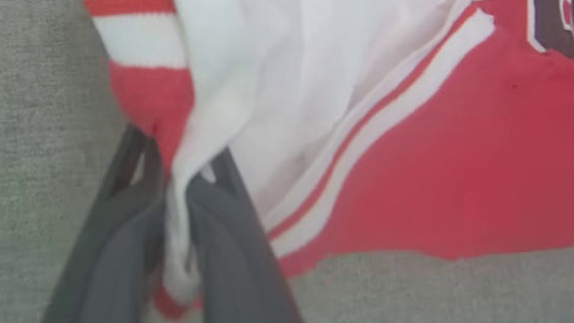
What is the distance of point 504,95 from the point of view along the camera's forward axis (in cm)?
20.1

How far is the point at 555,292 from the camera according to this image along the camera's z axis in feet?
0.759

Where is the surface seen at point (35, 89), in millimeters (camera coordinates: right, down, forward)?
(-73, -20, 136)

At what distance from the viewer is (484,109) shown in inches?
7.63

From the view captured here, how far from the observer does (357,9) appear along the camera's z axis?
12.3cm

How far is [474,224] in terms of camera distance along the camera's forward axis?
0.668 feet

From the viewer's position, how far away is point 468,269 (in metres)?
0.210

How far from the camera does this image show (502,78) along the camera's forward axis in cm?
19.9

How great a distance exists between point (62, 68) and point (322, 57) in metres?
0.078

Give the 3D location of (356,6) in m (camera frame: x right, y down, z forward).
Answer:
(0.017, -0.038, 0.122)

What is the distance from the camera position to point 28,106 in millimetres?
135

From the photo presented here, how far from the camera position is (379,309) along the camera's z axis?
7.53 inches

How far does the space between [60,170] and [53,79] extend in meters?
0.027

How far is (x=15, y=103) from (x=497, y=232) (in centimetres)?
17.8

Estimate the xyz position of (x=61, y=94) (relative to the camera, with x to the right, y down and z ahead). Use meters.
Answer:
(-0.066, -0.019, 0.140)
